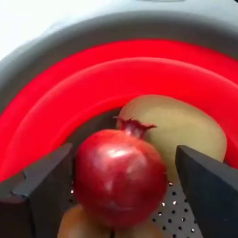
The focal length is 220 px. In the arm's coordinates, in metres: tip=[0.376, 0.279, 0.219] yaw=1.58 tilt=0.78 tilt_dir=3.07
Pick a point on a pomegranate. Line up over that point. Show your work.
Pomegranate: at (120, 178)
Going straight down, the gripper lands at: (125, 158)
Offset right in the image ~ -0.005 m
Offset up in the image ~ -0.013 m
Image right, in the arm's axes = (cos(yaw), sin(yaw)) = (cos(1.58), sin(1.58)) = (-0.009, 1.000)
Image up, in the arm's axes = (-sin(yaw), cos(yaw)) = (-1.000, -0.009)
Move = offset right * image right + offset up * image up = -0.005 * (-0.009, 1.000) + (-0.013) * (-1.000, -0.009) = (0.013, -0.005) m
Target = tip + move = (0.376, 0.279) + (0.013, -0.005) = (0.389, 0.274) m
Length of the move = sqrt(0.013**2 + (-0.005)**2) = 0.014 m
Lined up already (within 0.02 m)? 0.014 < 0.02, so yes
